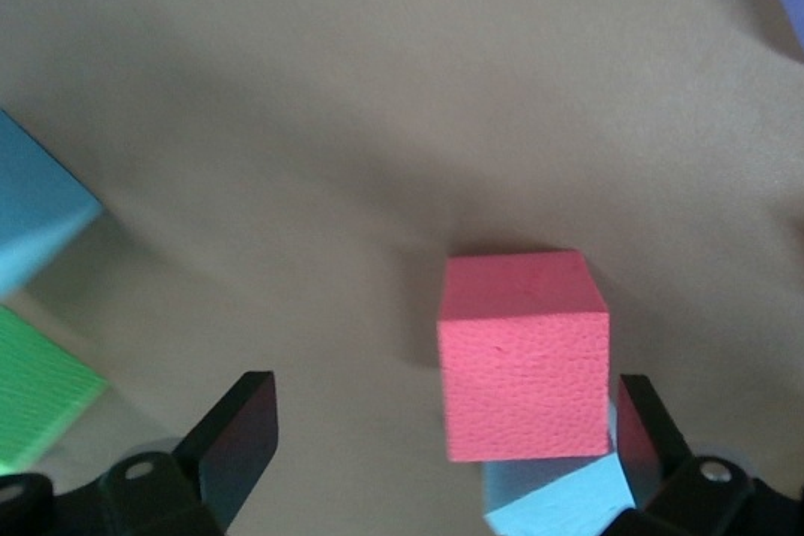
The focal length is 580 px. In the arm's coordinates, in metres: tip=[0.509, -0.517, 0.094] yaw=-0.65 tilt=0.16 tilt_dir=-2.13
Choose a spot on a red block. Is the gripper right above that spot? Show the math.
Red block: pixel (523, 348)
Spot straight below the gripper: (451, 341)
Gap right in the image: about 0.025 m
Gap up in the image: about -0.003 m
Image right, in the arm's axes = (cos(yaw), sin(yaw)) = (cos(-0.65), sin(-0.65)) = (0.796, -0.605)
Image up, in the arm's axes = (-sin(yaw), cos(yaw)) = (0.605, 0.796)
Move = gap right * image right + gap up * image up = 0.025 * (0.796, -0.605) + (-0.003) * (0.605, 0.796) = (0.018, -0.018) m
Goal = tip + move = (0.509, -0.517) + (0.018, -0.018) = (0.527, -0.535) m
Length of the move = sqrt(0.018^2 + (-0.018)^2) = 0.025 m
Lined up (within 0.02 m)? 0.025 >= 0.02, so no
